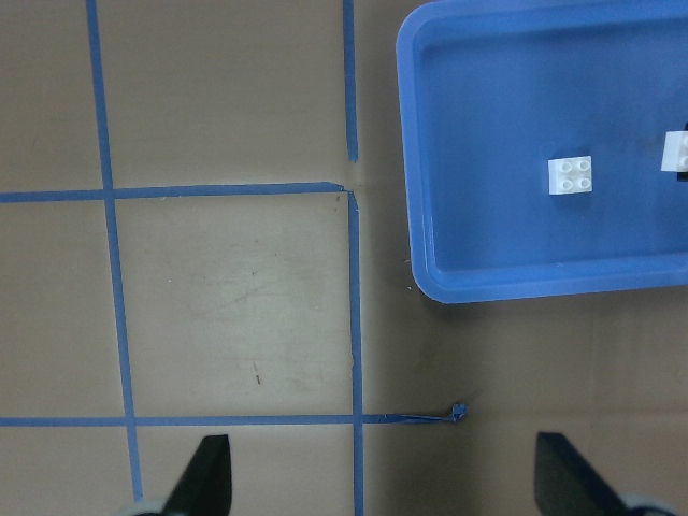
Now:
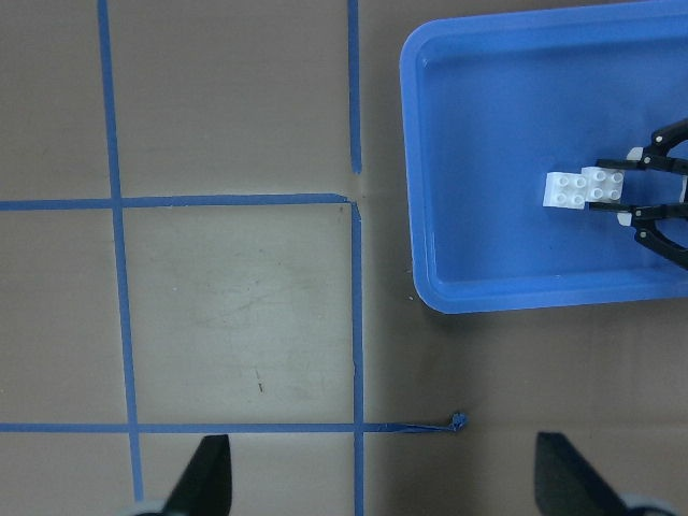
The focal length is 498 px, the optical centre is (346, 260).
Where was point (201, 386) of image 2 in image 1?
[198, 379]
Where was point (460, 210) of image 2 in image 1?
[459, 198]
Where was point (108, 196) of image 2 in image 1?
[99, 187]
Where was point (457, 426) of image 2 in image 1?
[457, 417]
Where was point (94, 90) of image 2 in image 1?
[83, 79]
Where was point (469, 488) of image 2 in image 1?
[469, 478]
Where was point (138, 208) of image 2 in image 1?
[130, 199]
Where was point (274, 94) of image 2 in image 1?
[268, 80]
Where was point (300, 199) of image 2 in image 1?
[296, 188]
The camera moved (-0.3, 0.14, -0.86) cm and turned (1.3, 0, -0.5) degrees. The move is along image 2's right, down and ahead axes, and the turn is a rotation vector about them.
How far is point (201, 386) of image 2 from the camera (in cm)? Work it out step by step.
Match in image 1: (198, 379)
Lens distortion: small
With the camera's turn undone = (198, 379) rotated by (-1.3, 0, 0.5) degrees = (196, 390)
Parallax in x = 196 - 201 = -5 px, too small to triangulate
Depth by eye ~ 51.9 cm
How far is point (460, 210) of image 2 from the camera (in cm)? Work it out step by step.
Match in image 1: (459, 198)
Lens distortion: small
With the camera's turn undone = (459, 198) rotated by (-1.3, 0, 0.5) degrees = (459, 210)
Parallax in x = 459 - 460 = -1 px, too small to triangulate
Depth by eye ~ 48.5 cm
